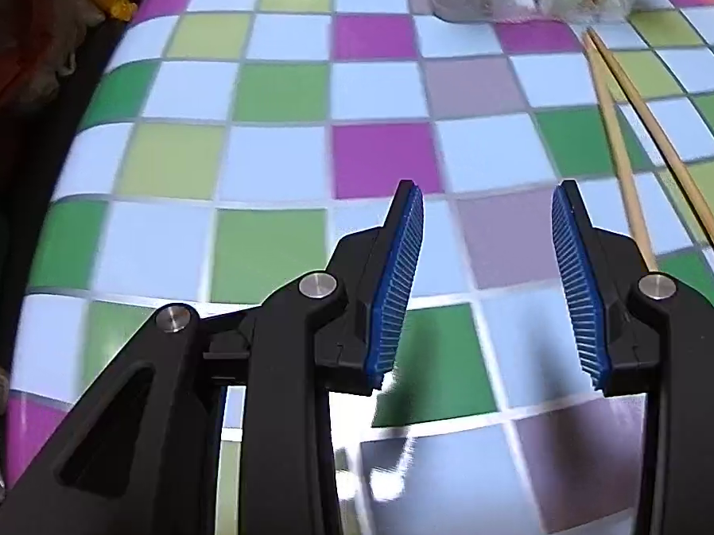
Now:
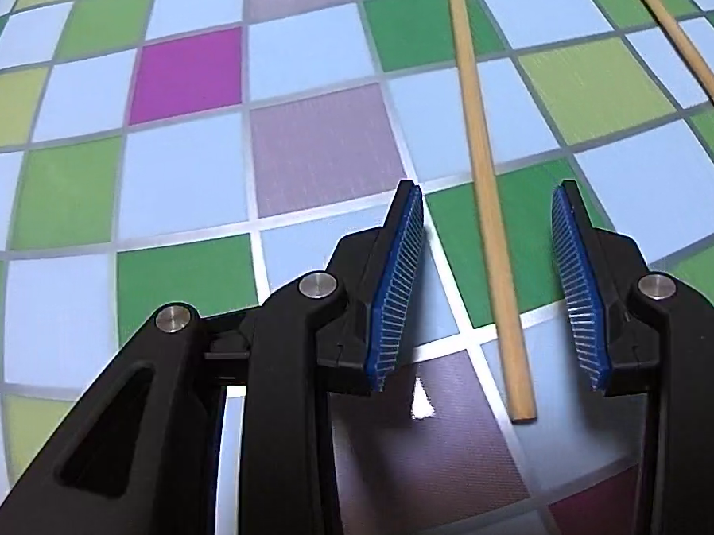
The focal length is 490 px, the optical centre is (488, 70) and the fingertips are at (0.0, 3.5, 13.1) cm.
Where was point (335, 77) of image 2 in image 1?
[523, 178]
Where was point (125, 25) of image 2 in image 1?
[305, 100]
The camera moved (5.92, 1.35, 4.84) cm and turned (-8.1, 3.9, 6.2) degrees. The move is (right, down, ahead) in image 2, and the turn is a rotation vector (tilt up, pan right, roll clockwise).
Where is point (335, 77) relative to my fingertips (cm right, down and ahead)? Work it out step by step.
Match in image 1: (523, 178)
Lens distortion: small
Without the rotation = (523, 178) rotated by (8.1, -3.9, -6.2) degrees = (497, 104)
Shift in x = 497 − 335 = 162 px
Pixels from centre = 497 − 488 = 9 px
Depth = (focal length × move right − pixels from centre × move ahead) / shift = (490 × 5.92 − 9 × 4.84) / 162 = (2900.8 − 43.56) / 162 = 2857.24 / 162 = 17.6 cm
Right of the camera ≈ -5.8 cm
Down from the camera ≈ 0.3 cm
From the fingertips = (right, down, depth) − fingertips = (-5.8, 0.3, 17.6) − (0.0, 3.5, 13.1) = (-5.8, -3.2, 4.5) cm
Would the fingertips close on that exact spot? no
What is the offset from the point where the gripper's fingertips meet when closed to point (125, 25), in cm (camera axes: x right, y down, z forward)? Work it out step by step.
Match in image 1: (305, 100)
Lens distortion: too large to triangulate
Estimated depth ≈ 17.7 cm
Right of the camera ≈ -16.5 cm
Down from the camera ≈ -2.0 cm
From the fingertips = (right, down, depth) − fingertips = (-16.5, -2.0, 17.7) − (0.0, 3.5, 13.1) = (-16.5, -5.5, 4.6) cm
Would the fingertips close on that exact spot? no
